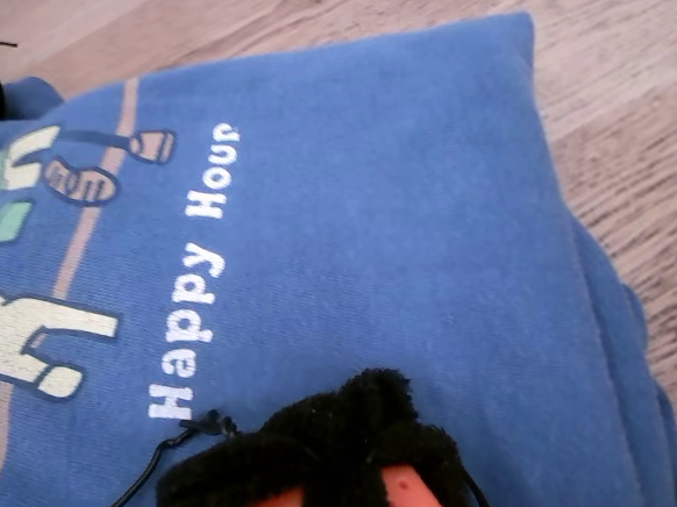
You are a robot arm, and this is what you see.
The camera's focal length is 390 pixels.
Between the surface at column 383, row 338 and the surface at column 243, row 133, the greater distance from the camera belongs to the surface at column 243, row 133.
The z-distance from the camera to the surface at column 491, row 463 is 8.3 cm.
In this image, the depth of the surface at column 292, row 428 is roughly 8.0 cm.
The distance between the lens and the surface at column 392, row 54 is 12.8 cm.
